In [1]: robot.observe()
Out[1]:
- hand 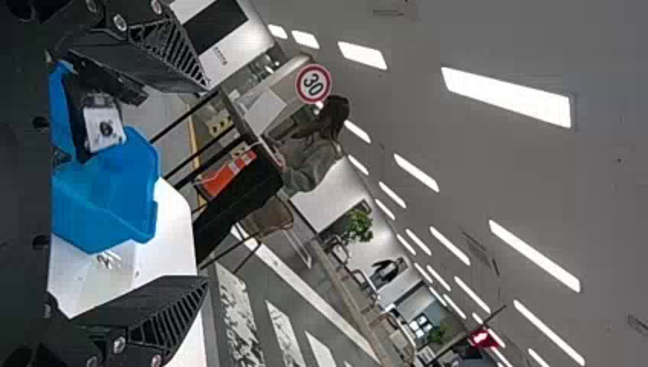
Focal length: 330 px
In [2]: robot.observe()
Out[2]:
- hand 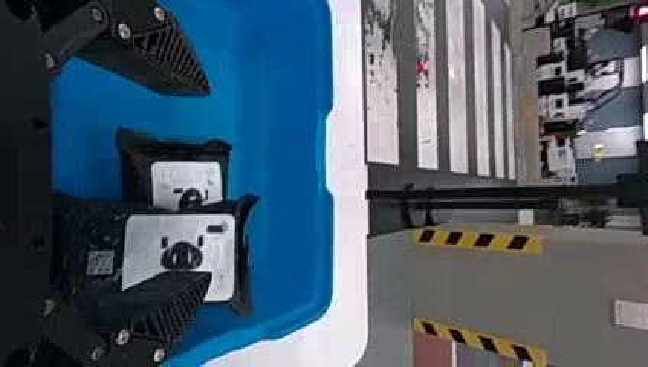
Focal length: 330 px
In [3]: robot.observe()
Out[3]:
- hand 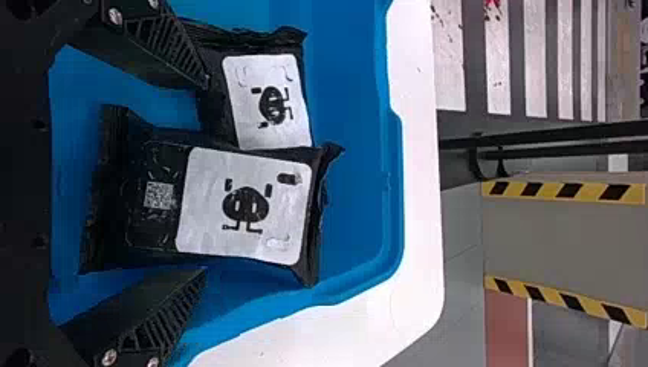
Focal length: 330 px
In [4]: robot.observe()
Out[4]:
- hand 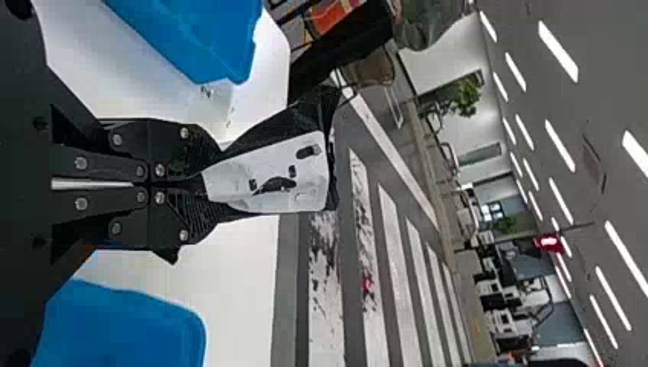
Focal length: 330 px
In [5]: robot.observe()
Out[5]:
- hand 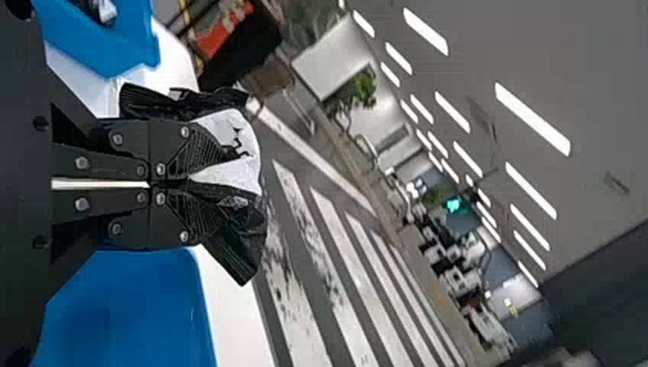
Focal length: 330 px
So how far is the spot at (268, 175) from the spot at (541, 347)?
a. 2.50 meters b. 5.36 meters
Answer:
a.
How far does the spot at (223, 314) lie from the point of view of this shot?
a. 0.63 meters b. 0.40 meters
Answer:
b.
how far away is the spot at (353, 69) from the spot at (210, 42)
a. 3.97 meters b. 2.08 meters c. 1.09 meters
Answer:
a.
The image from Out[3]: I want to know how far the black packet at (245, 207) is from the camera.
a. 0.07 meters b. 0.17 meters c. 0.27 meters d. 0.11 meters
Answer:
b.
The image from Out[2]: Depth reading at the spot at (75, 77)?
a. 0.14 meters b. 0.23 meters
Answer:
b.
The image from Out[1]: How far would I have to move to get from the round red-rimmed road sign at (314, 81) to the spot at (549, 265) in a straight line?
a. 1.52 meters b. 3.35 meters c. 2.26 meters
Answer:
b.
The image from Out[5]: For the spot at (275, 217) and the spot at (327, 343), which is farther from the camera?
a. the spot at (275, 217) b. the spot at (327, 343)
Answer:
a.
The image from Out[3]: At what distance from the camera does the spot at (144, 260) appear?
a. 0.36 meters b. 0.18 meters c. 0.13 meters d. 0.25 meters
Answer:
b.
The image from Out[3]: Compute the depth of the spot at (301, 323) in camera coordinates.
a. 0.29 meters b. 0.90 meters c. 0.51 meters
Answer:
a.
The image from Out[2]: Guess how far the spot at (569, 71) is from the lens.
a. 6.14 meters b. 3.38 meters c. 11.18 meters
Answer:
a.
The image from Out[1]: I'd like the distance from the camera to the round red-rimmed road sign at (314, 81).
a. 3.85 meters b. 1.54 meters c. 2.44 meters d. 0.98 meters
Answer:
a.
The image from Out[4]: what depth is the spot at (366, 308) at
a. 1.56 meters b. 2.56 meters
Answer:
b.
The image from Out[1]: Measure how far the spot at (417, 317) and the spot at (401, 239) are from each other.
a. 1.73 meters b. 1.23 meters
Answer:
a.
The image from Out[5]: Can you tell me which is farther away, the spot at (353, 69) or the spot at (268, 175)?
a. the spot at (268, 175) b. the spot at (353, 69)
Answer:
b.
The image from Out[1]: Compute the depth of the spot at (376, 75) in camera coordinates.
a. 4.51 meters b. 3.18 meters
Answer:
a.
